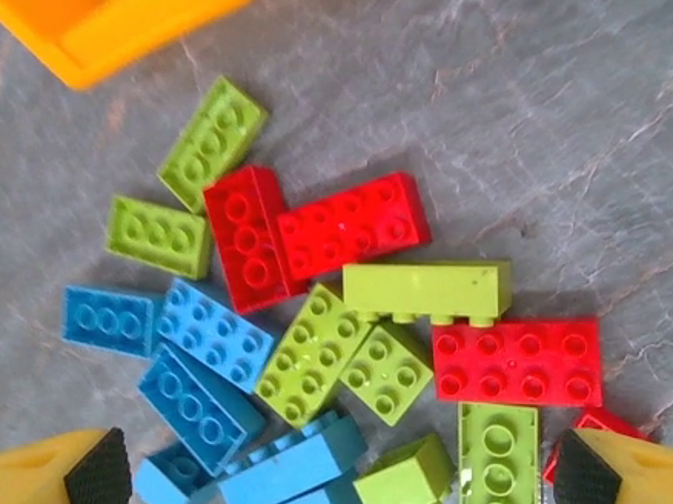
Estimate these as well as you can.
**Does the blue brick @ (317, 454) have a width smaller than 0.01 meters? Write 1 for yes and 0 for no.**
0

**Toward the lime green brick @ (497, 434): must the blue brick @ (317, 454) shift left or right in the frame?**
right

